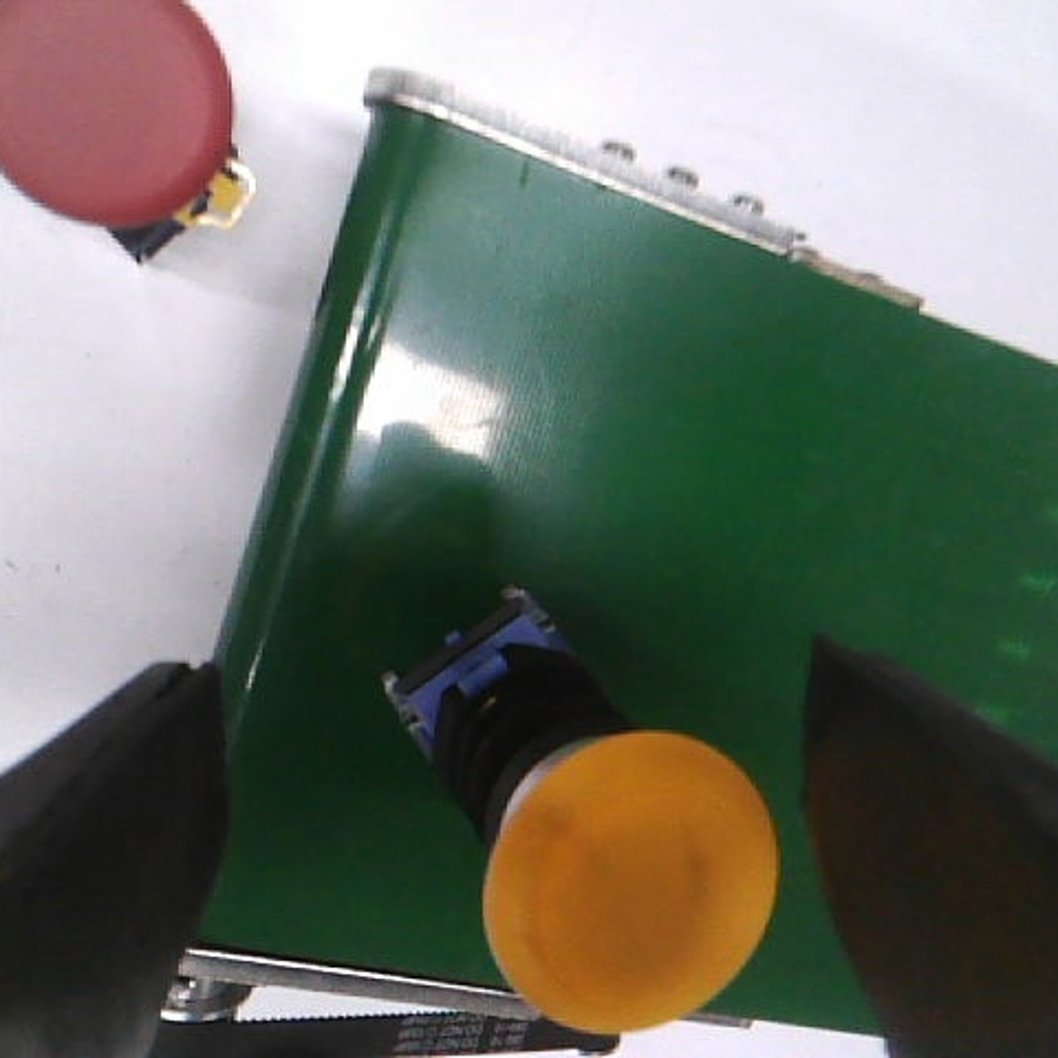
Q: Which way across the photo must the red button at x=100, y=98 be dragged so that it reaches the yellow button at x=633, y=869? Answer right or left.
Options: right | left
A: right
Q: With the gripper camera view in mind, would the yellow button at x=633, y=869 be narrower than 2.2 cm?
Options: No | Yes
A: No
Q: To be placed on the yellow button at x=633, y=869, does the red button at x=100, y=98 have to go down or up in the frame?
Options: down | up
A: down
